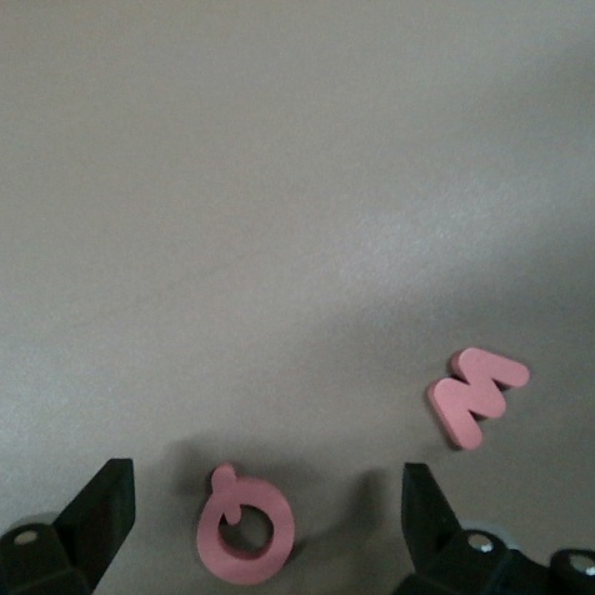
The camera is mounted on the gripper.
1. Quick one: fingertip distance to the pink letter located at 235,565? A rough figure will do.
~3cm
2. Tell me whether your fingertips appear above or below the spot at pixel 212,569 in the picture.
above
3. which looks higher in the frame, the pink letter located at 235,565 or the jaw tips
the jaw tips
